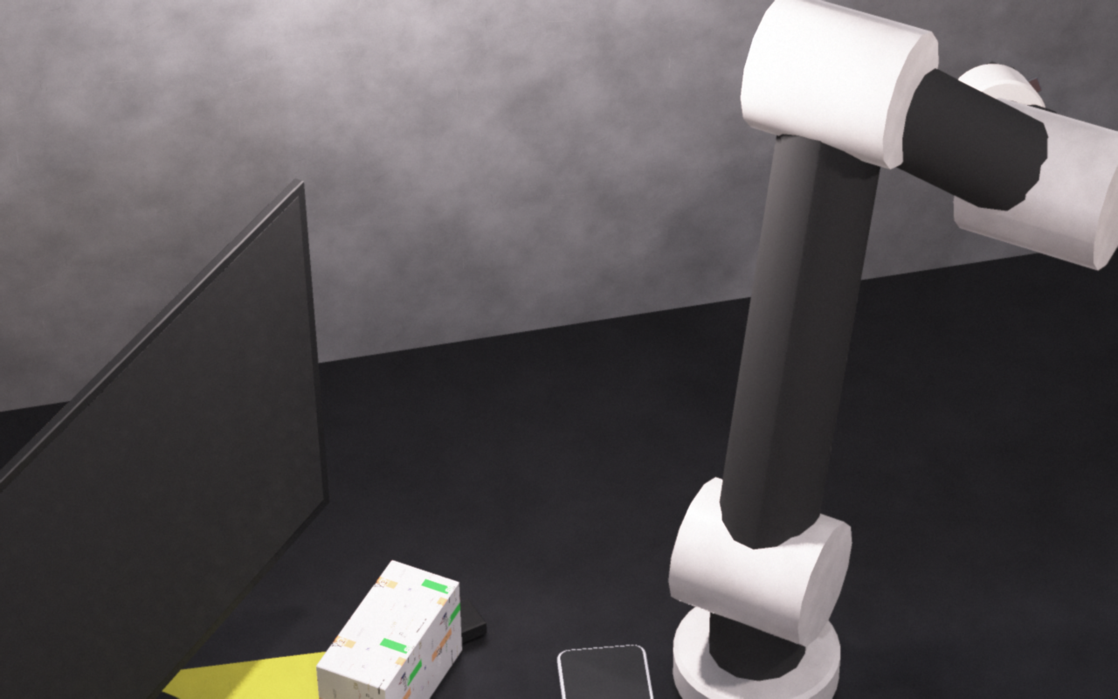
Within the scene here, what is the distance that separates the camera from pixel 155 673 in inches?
95.97

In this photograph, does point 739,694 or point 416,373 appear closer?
point 739,694

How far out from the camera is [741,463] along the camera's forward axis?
97.23 inches

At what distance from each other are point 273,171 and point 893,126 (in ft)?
2.232

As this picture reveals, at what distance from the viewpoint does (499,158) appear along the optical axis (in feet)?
9.248

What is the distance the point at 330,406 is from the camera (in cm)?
288.1

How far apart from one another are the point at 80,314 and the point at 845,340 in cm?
76.4

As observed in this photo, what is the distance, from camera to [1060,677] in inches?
103.13

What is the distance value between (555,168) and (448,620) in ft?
1.521

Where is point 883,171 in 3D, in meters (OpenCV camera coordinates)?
(0.300, -0.164, 2.928)

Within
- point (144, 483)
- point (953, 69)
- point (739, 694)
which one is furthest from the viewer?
point (953, 69)

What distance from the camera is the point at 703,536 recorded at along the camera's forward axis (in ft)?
8.215

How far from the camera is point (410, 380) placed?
2907mm

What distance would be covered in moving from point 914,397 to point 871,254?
175mm

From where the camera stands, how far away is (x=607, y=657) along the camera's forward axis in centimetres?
263.1

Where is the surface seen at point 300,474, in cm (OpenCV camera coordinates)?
(-20.8, 10.0, 255.0)

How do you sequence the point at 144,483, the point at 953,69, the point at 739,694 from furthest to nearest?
the point at 953,69 → the point at 739,694 → the point at 144,483

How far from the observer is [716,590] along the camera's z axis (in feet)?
8.224

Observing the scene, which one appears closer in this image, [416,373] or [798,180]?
[798,180]

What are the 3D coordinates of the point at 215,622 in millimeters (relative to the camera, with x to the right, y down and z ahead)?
(-272, 216, 2501)

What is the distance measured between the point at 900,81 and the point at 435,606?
1.979 ft

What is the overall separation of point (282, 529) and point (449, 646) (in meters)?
0.177
